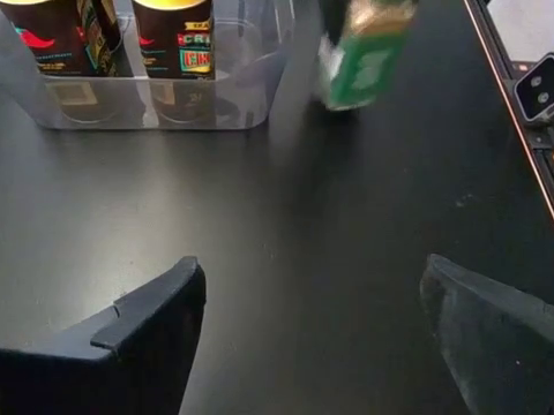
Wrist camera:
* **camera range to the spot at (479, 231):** 28.3 cm
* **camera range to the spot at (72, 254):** 23.6 cm
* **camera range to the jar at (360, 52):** 25.4 cm
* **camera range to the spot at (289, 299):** 24.1 cm
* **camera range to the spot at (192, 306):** 9.0 cm
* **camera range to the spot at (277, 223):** 26.4 cm
